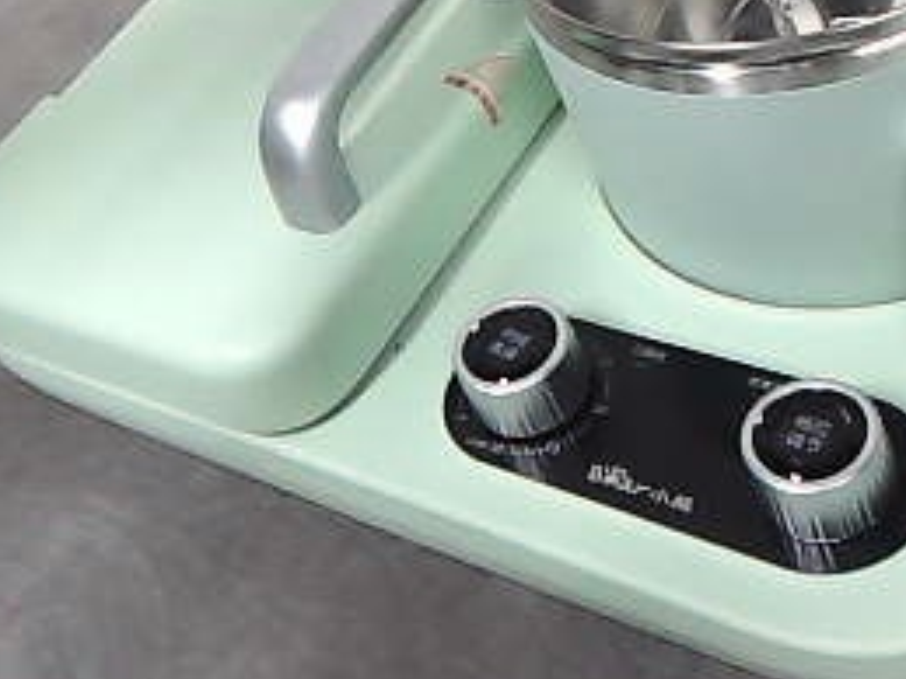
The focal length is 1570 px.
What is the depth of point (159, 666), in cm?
47.8
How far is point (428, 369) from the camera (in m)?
0.448
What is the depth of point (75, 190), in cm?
50.9
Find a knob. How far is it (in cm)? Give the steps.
Location: (526, 376)
Endpoints: (491, 308), (552, 430)
Size in the image = √((552 − 491)² + (430 − 308)²) = 136 px
Actual size ≈ 3.7 cm
Depth = focal length × actual size ÷ size in the image = 1570 × 3.7 ÷ 136 = 42.7 cm
